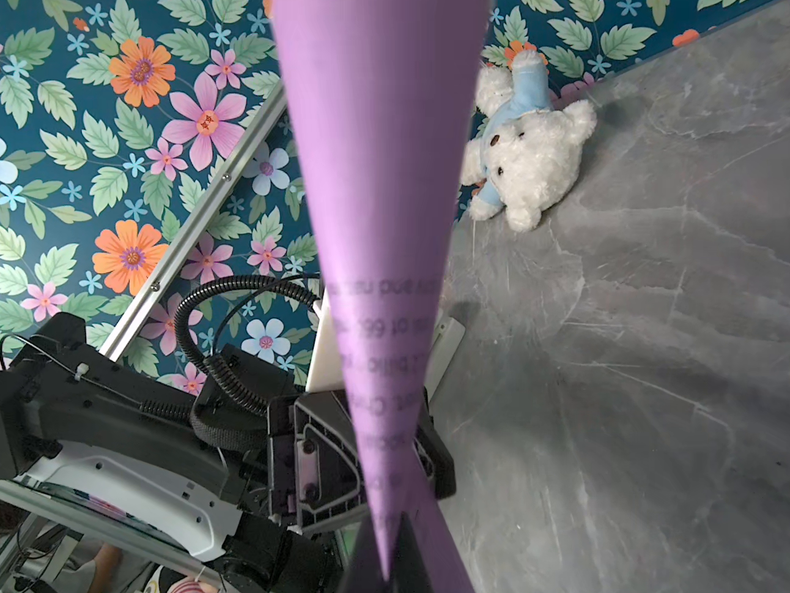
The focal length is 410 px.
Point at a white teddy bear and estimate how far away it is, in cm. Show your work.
Position in the image: (524, 152)
Edge pixels: (482, 133), (581, 151)
Size in the image = sqrt((581 - 482)^2 + (151 - 133)^2) = 101 px
True size ≈ 12.0 cm
Depth = focal length * true size / size in the image = 410 * 12.0 / 101 = 48.7 cm
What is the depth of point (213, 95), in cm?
68.4
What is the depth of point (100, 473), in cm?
37.0
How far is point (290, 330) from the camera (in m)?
0.80
